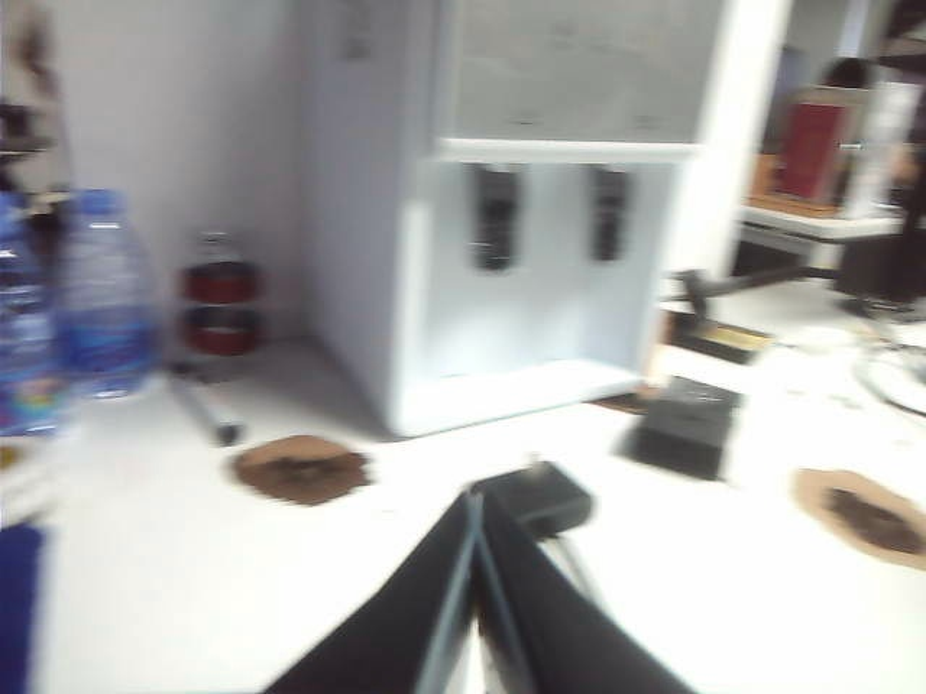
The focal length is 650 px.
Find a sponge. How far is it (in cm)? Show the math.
Location: (693, 425)
Endpoints: (643, 416), (728, 438)
Size in pixels = √((728 - 643)² + (438 - 416)²) = 88 px
Real size ≈ 6.1 cm
Depth = focal length · real size / size in pixels = 650 · 6.1 / 88 = 45.1 cm
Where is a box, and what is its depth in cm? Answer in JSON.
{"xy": [538, 496], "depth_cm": 41.1}
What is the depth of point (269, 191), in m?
0.639
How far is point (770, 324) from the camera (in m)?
0.788
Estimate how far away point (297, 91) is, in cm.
61.7
